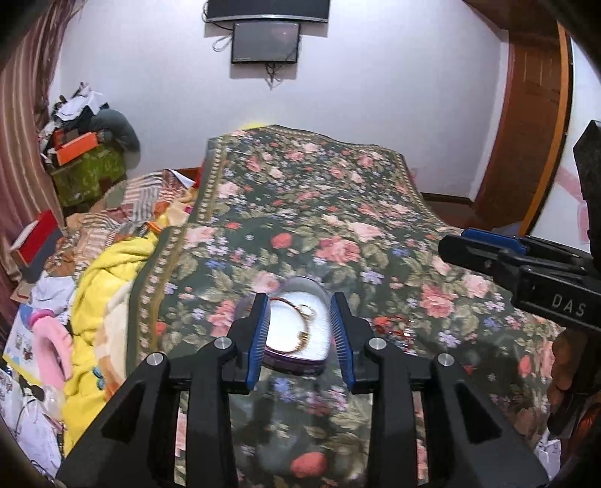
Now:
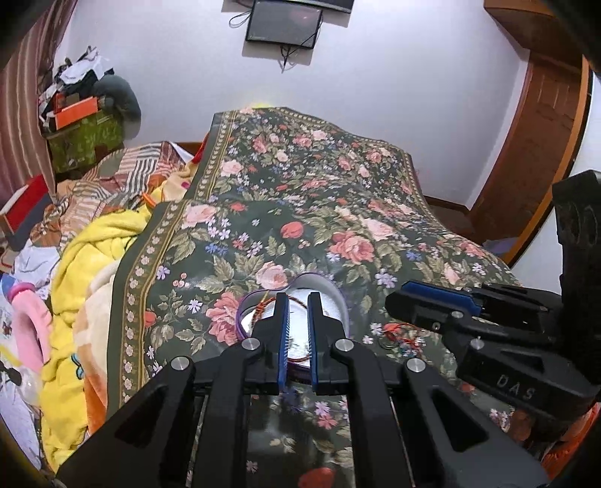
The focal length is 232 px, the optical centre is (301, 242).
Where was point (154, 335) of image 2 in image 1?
[165, 341]
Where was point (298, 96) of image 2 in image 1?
[289, 111]
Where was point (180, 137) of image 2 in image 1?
[180, 164]
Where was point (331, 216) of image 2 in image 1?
[318, 224]
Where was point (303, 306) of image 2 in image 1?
[293, 306]
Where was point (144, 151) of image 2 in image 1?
[146, 180]
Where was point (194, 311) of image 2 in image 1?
[198, 318]
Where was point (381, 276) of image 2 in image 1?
[367, 274]
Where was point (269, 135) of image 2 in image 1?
[262, 154]
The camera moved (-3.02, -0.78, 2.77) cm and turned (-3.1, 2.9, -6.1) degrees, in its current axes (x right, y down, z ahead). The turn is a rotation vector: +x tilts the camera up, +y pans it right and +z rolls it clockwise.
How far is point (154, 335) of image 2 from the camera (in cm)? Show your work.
Same point in image 1: (165, 341)
Lens distortion: too large to triangulate
Depth by eye ≈ 17.2 cm
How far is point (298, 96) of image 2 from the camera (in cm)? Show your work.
Same point in image 1: (289, 111)
Lens distortion: too large to triangulate
Depth by eye ≈ 125.9 cm
